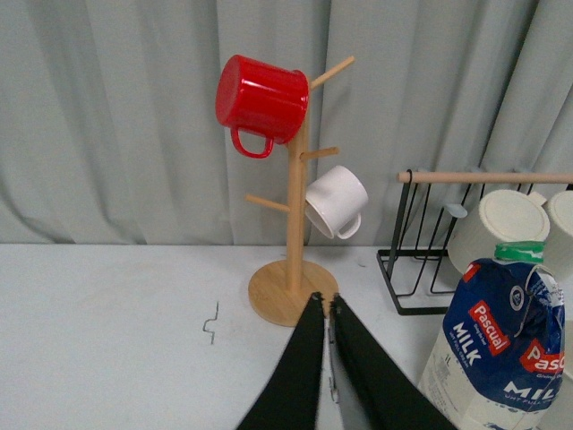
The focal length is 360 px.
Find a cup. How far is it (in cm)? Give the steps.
Position in the image: (261, 100)
Edges: (216, 98), (303, 121)
Span in pixels = √((303 - 216)² + (121 - 98)²) = 90 px
Actual span ≈ 8.8 cm
Distance from the camera = focal length · actual span / span in pixels = 360 · 8.8 / 90 = 35.2 cm
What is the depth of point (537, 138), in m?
0.48
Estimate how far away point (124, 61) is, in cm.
40.8
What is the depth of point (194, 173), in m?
0.51
